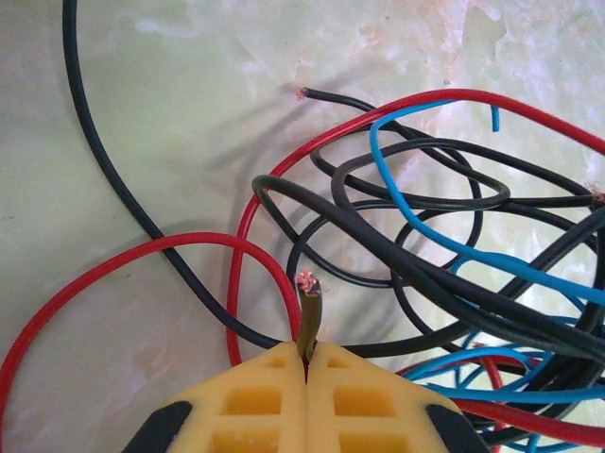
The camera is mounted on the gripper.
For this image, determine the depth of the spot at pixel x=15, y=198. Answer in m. About 0.096 meters
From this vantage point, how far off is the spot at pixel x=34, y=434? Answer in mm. About 89 millimeters
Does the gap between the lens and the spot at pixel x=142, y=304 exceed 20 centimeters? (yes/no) No
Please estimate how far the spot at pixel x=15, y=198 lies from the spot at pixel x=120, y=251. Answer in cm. About 2.9 centimeters
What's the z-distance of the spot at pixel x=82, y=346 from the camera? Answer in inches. About 3.8 inches
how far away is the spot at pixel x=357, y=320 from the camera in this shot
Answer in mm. About 133 millimeters
